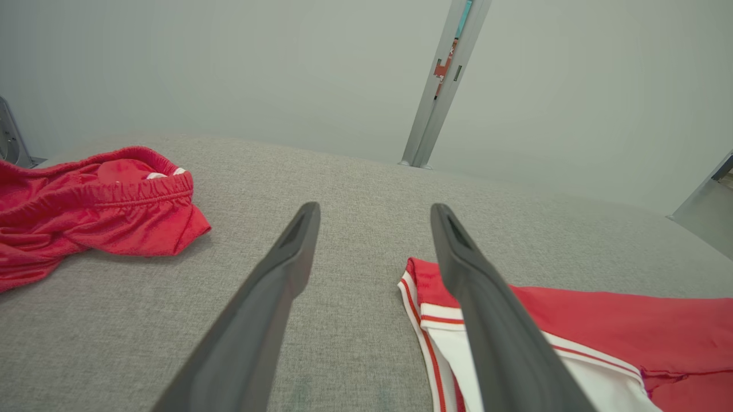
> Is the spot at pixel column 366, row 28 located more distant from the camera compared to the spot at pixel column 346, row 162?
Yes.
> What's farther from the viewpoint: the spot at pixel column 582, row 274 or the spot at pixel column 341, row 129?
spot at pixel column 341, row 129
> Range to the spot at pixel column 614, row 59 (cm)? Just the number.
64
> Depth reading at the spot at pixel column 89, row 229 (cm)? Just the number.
18
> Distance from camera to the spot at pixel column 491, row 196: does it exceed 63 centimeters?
No.
